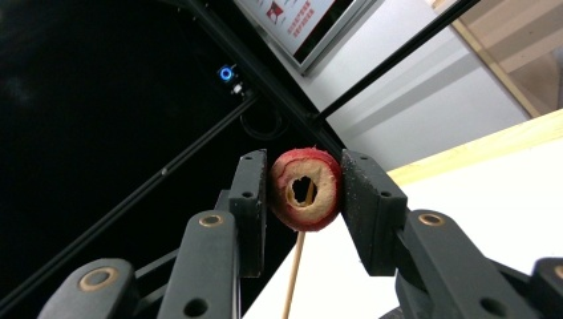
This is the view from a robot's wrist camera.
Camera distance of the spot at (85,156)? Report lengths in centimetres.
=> 115.2
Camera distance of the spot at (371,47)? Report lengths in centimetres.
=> 141.1
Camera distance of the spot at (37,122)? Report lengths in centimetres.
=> 110.5
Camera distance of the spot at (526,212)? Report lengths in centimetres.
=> 24.7
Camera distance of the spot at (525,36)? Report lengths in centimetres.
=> 110.0
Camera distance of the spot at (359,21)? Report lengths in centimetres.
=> 137.8
